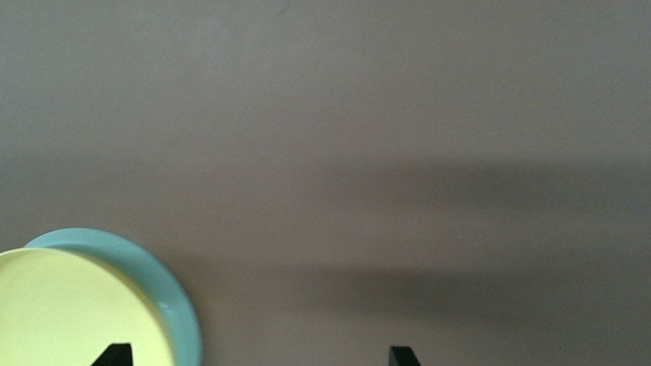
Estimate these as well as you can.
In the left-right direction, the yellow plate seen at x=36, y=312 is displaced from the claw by 18.9 cm to the left.
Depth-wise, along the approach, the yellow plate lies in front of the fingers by 17.0 cm.
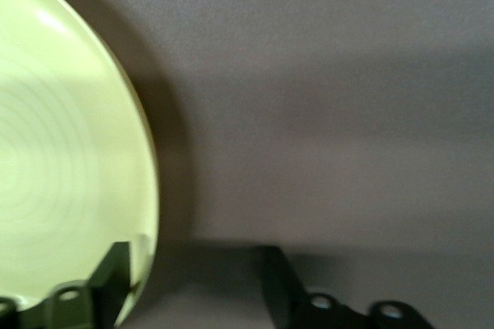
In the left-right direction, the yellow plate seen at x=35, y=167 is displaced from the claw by 7.2 cm to the left.
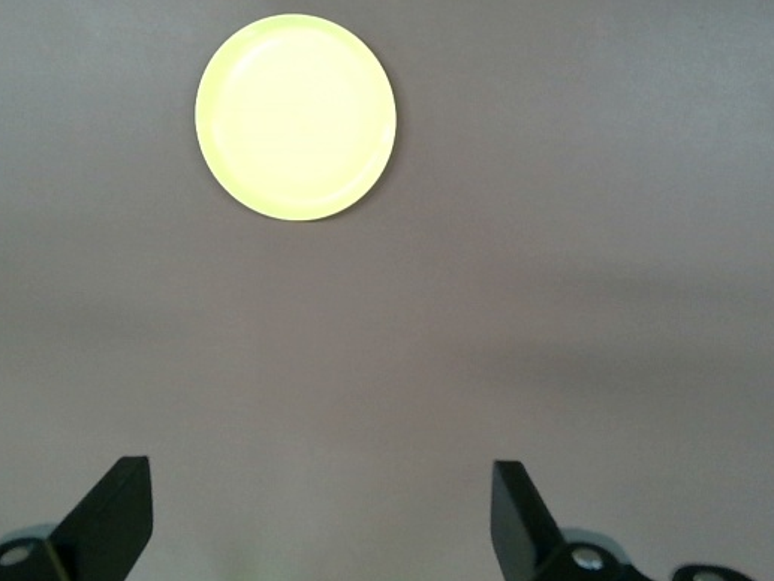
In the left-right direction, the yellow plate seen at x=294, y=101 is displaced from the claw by 5.3 cm to the left.
